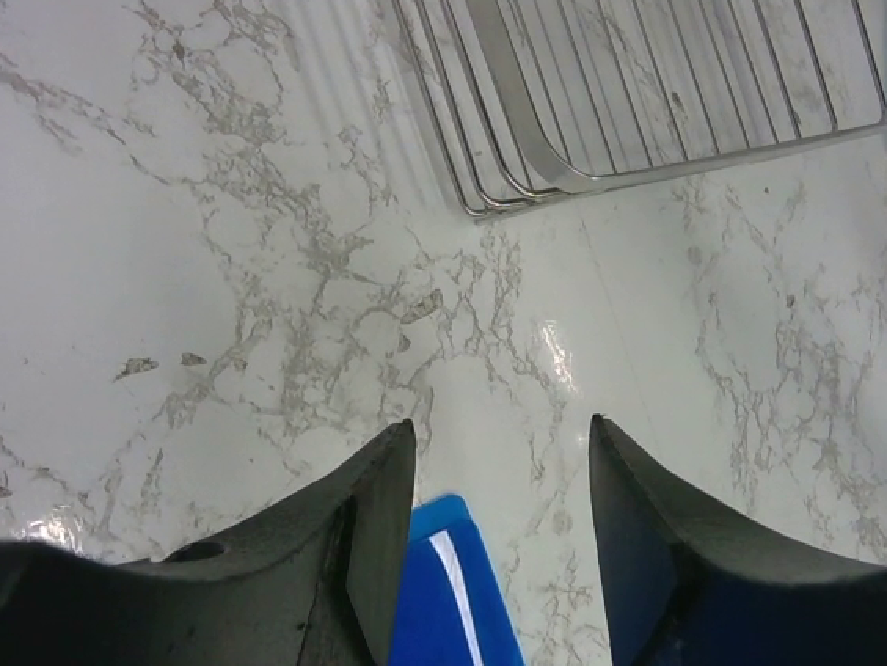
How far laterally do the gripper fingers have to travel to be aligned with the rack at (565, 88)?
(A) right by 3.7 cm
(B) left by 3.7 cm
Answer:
(A)
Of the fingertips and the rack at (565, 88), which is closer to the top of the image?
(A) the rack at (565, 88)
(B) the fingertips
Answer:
(A)
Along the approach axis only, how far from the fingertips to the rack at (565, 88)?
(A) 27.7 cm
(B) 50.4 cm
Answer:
(A)
